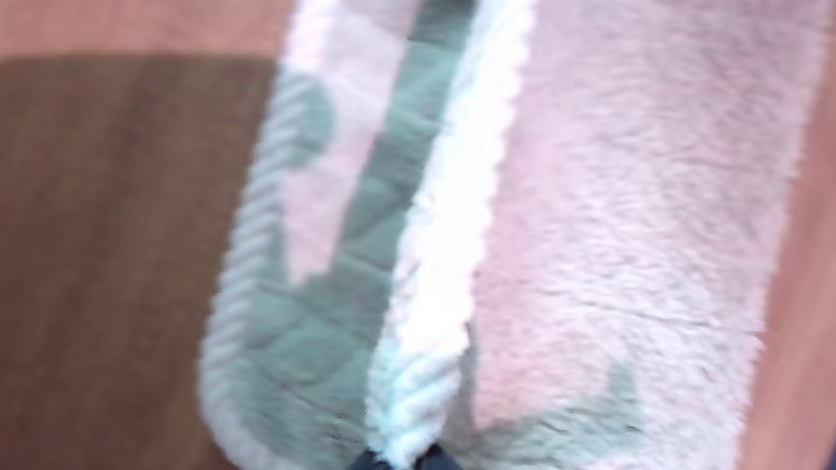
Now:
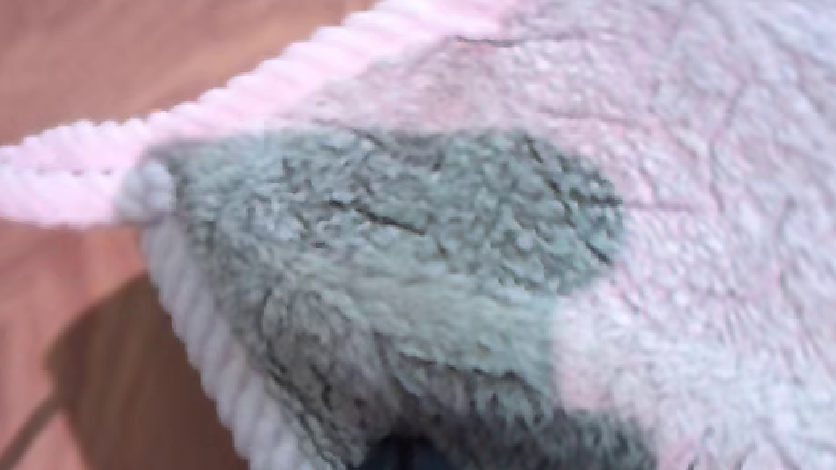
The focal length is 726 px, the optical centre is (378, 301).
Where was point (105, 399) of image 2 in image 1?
out of view
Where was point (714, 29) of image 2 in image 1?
out of view
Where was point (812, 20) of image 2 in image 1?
out of view
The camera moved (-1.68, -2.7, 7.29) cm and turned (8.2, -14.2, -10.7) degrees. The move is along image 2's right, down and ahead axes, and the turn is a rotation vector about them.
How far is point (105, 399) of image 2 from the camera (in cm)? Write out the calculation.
Same point in image 1: out of view, so can't triangulate
Depth by eye ≈ 14.8 cm
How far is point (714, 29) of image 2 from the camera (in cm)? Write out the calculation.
Same point in image 1: out of view, so can't triangulate
Depth by eye ≈ 13.0 cm
